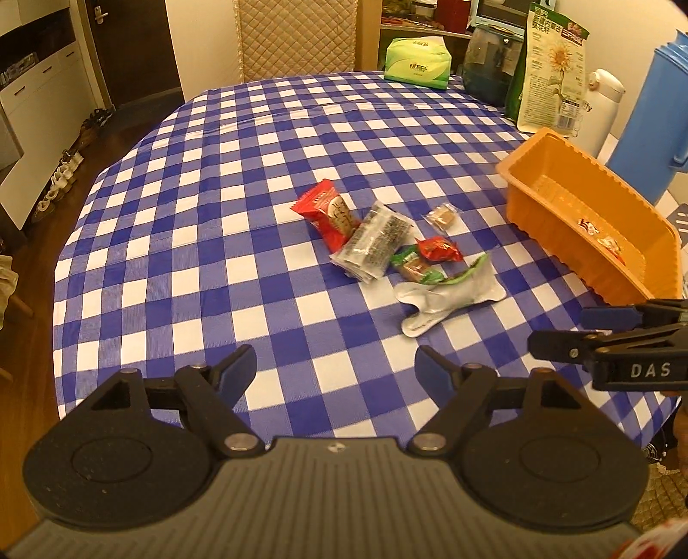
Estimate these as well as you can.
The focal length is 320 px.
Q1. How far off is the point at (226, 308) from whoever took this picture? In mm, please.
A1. 263

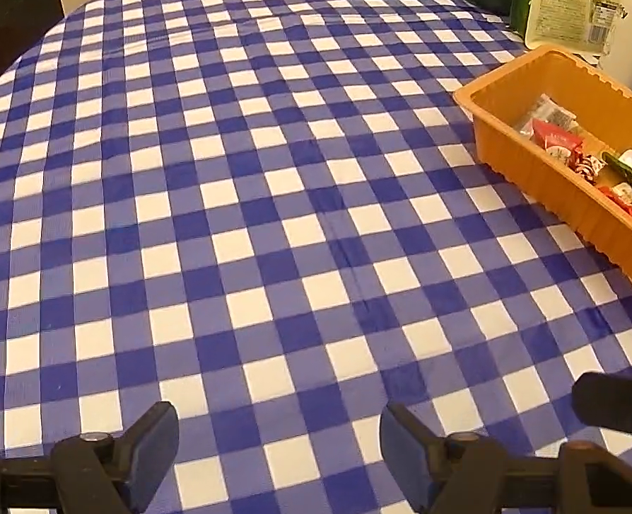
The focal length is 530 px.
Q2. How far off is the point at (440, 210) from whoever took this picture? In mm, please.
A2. 437

